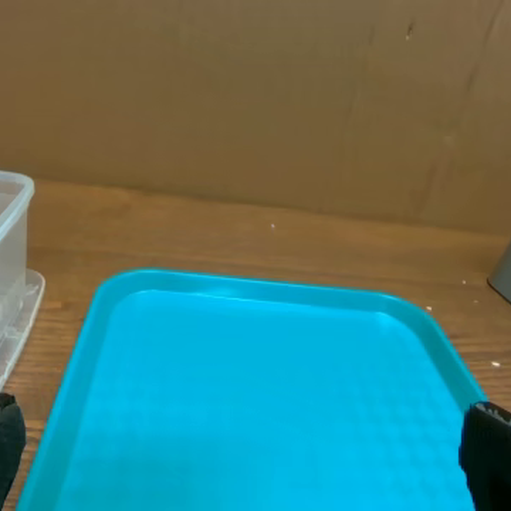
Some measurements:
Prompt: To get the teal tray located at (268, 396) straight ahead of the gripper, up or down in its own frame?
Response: down

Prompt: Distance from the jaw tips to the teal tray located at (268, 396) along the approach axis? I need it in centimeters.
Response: 17.9

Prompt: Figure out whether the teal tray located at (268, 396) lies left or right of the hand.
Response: right

